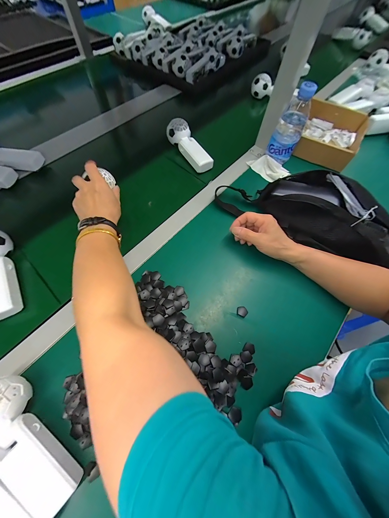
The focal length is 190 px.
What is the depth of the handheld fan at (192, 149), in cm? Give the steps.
Edge pixels: (170, 120), (206, 171)
Physical size ≈ 16.2 cm
Size in pixels = √((206 − 170)² + (171 − 120)²) = 62 px
Distance = focal length × physical size / size in pixels = 190 × 16.2 / 62 = 49.6 cm
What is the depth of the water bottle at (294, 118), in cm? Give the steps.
Edge pixels: (312, 81), (275, 160)
Physical size ≈ 20.7 cm
Size in pixels = √((312 − 275)² + (160 − 81)²) = 87 px
Distance = focal length × physical size / size in pixels = 190 × 20.7 / 87 = 45.2 cm
